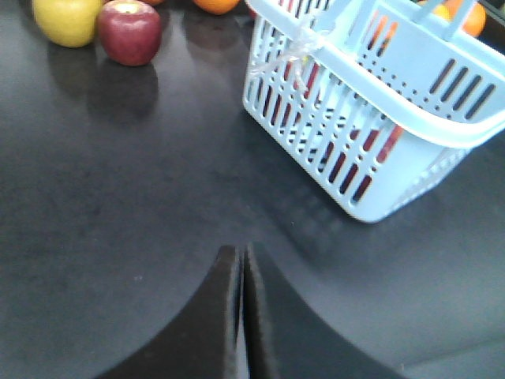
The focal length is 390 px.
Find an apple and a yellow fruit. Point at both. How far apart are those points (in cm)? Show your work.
Apple: pixel (130, 28), depth ≈ 47.6 cm
Yellow fruit: pixel (67, 21), depth ≈ 48.0 cm
Difference in the image plane ≈ 7.8 cm
Depth difference = 48.0 - 47.6 = 0.4 cm
Straight-line distance = √(difference in the image plane² + depth difference²) = √(7.8² + 0.4²) = 7.8 cm
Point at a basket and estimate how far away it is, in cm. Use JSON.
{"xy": [374, 91], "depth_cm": 31.0}
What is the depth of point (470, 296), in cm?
37.8
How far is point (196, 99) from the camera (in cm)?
50.0
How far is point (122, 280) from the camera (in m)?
0.314
